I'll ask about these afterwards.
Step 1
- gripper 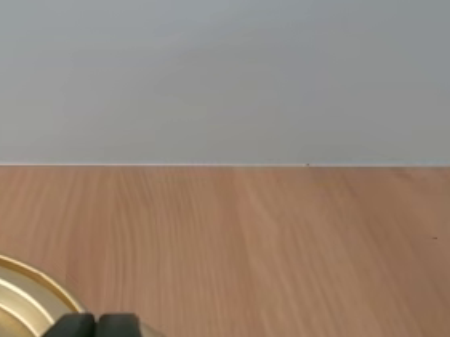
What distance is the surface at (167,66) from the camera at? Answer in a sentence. The depth at the surface at (167,66) is 46.7 cm.
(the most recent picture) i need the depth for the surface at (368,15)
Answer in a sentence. The depth at the surface at (368,15) is 46.3 cm.
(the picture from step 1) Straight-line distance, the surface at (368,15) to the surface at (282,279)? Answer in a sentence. The distance separating the surface at (368,15) and the surface at (282,279) is roughly 20.8 cm.
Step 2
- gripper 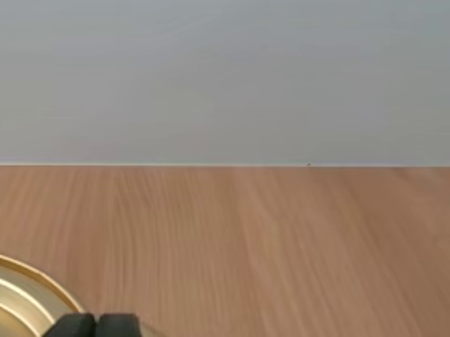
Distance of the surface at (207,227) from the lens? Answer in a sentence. The surface at (207,227) lies at roughly 42.9 cm from the camera.
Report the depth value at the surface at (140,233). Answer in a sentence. The distance from the camera to the surface at (140,233) is 41.5 cm.
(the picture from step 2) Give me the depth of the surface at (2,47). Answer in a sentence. In camera coordinates, the surface at (2,47) has a depth of 44.7 cm.
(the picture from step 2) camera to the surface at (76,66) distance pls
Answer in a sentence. Measured from the camera, the surface at (76,66) is 46.0 cm away.
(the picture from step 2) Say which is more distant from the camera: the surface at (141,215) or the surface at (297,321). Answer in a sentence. Of the surface at (141,215) and the surface at (297,321), the more remote from the camera is the surface at (141,215).
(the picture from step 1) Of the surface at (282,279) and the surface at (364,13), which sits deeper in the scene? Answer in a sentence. Comparing the surface at (364,13) and the surface at (282,279), the more distant object is the surface at (364,13).
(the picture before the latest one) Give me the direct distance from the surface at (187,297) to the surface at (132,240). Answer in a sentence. The distance separating the surface at (187,297) and the surface at (132,240) is roughly 6.9 cm.
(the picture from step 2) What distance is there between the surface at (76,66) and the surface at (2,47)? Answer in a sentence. The real-world distance between the surface at (76,66) and the surface at (2,47) is approximately 5.5 cm.
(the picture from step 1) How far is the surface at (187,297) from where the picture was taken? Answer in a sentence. From the lens, the surface at (187,297) is about 35.9 cm away.
